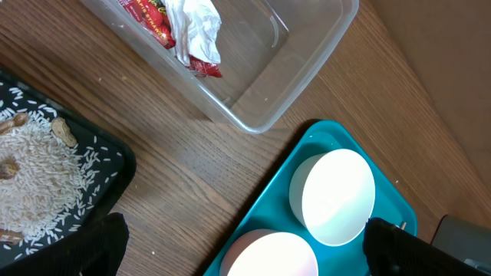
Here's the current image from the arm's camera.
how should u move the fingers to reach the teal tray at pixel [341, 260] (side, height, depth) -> right by 14 centimeters / down by 26 centimeters / forward by 19 centimeters
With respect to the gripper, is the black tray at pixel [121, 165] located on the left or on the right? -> left
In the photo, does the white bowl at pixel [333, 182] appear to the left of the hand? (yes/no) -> no
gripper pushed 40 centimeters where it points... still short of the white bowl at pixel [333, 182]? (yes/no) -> no
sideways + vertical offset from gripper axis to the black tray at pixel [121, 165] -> left by 12 centimeters / down by 6 centimeters
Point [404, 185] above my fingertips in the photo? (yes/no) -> yes
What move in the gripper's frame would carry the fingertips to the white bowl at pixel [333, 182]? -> right by 12 centimeters / down by 13 centimeters / forward by 21 centimeters
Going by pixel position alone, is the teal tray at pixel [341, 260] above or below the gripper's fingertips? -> below
